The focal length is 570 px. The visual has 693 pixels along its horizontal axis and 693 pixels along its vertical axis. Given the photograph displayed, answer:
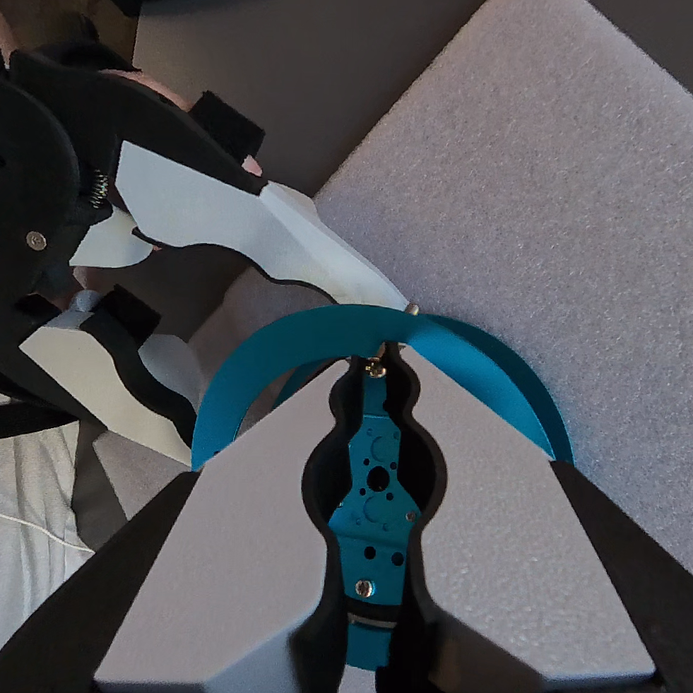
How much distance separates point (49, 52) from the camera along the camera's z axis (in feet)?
0.645

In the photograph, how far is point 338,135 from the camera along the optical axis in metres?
0.241

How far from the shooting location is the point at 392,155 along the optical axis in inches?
8.76

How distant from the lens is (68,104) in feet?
0.570

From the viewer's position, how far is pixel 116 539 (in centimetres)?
8.2

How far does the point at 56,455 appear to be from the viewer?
12.31 inches

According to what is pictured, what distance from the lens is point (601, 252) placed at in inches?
6.93

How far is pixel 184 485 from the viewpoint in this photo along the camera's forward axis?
0.093m

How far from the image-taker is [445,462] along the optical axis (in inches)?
3.70
